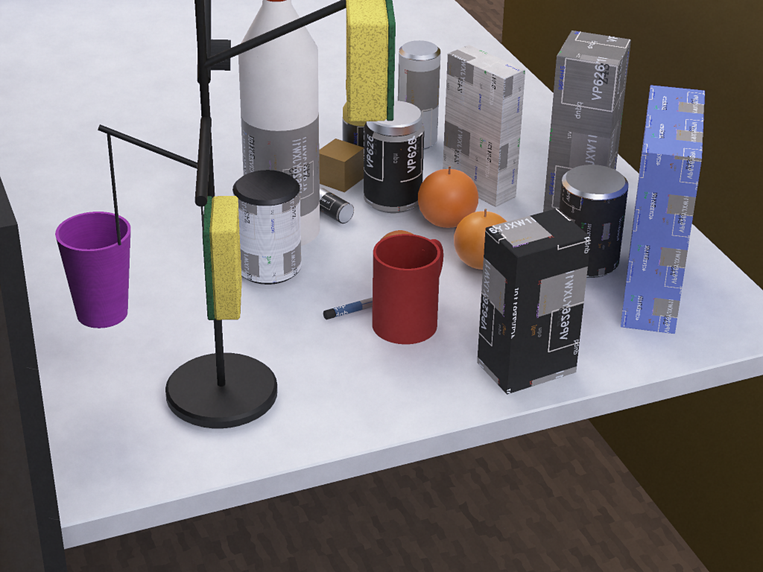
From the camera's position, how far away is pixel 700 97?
1.60 metres

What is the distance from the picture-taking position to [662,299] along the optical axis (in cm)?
159.6

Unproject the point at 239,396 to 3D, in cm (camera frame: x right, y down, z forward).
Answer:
(-14.1, 11.0, 149.6)

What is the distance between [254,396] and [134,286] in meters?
0.26

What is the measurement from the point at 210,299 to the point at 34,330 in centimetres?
41.3

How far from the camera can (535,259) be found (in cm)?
144.5

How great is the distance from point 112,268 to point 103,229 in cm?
5.9

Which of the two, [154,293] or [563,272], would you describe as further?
[154,293]

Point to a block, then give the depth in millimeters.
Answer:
[340, 164], 1837 millimeters

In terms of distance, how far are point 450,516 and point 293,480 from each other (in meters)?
1.16

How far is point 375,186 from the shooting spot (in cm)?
179.8

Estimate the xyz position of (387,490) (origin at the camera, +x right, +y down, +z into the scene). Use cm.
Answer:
(1.0, 35.5, 261.0)

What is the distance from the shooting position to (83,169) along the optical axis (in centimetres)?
189.4

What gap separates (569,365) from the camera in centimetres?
154.8

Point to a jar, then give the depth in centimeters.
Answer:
(394, 160), 176.9 centimeters

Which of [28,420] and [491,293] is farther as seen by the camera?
[491,293]

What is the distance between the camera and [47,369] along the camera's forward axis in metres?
1.55

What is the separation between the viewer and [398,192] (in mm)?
1794

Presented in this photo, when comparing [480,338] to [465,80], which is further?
[465,80]
